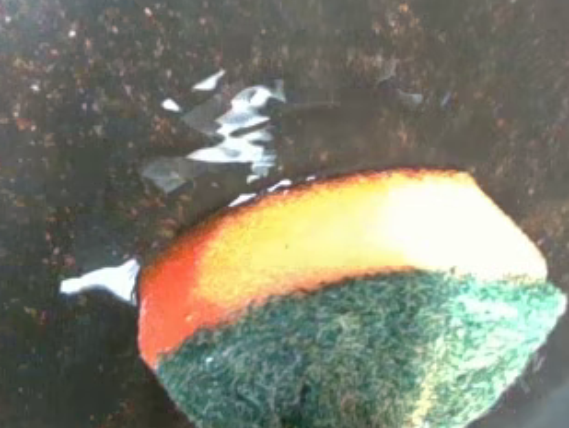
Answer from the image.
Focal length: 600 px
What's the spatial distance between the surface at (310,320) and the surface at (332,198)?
It comes to 24mm.
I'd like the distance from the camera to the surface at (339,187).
99mm, roughly.
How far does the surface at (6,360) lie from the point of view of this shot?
Roughly 89mm.
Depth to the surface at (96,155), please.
Depth: 87mm.
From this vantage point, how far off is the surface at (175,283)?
Roughly 87mm from the viewpoint.
